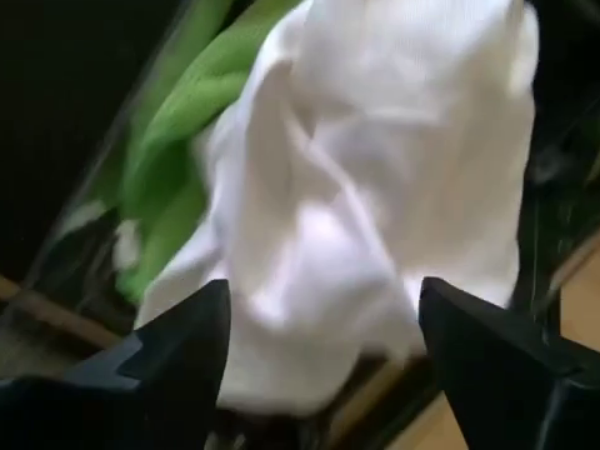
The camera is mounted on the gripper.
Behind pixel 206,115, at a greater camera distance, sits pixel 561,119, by 4.6 cm.
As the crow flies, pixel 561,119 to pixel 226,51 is 17.7 cm.
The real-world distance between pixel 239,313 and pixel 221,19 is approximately 12.9 cm.
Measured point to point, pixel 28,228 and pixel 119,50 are 10.4 cm apart.
